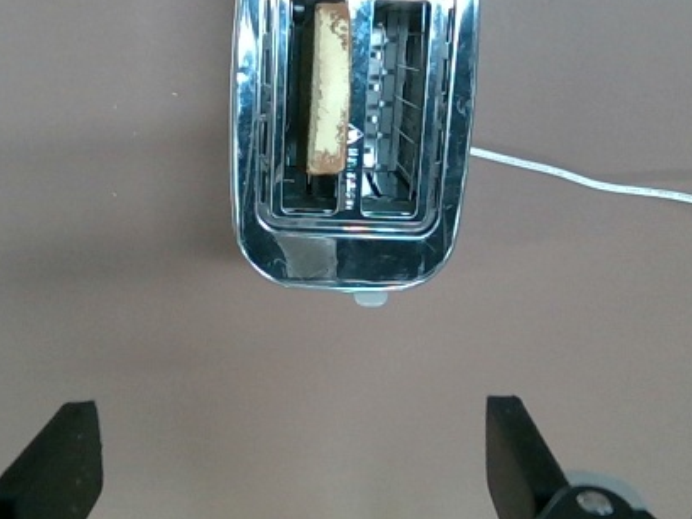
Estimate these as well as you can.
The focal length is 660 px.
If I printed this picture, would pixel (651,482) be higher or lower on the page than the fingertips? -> Pixel (651,482) is lower in the picture.
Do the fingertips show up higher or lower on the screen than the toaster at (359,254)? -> In the photo, the fingertips appear lower than the toaster at (359,254).
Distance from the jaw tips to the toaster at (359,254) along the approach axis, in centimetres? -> It's 26.8 cm.
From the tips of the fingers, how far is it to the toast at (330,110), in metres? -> The gap is 0.244 m.
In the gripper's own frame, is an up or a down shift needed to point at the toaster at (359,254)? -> It's down.
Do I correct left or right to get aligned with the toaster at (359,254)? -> Confirmed: right.
